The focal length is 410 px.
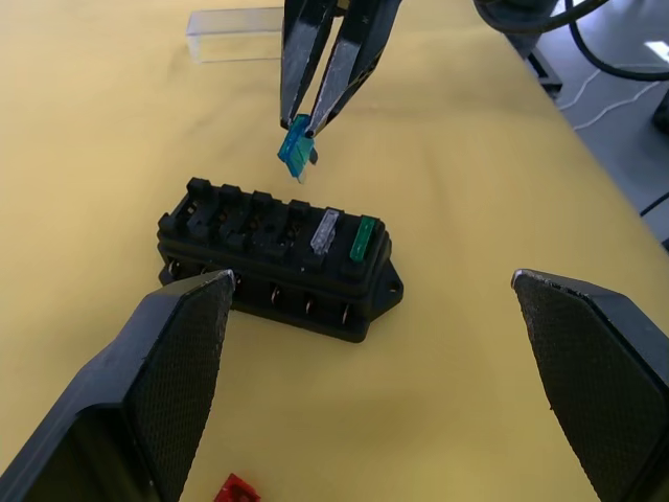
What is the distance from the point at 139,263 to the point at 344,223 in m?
0.107

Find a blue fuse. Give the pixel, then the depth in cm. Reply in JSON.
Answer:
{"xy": [297, 145], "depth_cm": 15.9}

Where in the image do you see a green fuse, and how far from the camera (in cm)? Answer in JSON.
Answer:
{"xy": [362, 238], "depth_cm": 16.2}

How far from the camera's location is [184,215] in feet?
0.587

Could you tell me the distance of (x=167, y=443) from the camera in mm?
66

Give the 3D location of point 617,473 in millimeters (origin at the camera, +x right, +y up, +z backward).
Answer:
(47, -37, -67)

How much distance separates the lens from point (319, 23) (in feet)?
0.490

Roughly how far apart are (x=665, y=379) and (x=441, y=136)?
213 mm

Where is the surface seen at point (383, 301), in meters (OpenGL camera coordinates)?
(0.020, -0.022, -0.174)

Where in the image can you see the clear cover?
[236, 36]

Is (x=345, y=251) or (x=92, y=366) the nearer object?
(x=92, y=366)

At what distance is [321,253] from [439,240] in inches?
2.77

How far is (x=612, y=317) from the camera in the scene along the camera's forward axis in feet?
0.229

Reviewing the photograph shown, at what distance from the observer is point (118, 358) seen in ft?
0.205

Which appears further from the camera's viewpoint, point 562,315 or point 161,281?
point 161,281

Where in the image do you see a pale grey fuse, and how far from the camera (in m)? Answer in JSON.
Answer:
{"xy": [325, 230], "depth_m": 0.166}

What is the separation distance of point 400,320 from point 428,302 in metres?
0.015

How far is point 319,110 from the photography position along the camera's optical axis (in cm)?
15.4

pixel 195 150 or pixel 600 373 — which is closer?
pixel 600 373

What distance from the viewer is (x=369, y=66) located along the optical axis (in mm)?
151

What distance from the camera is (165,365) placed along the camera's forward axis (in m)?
0.066
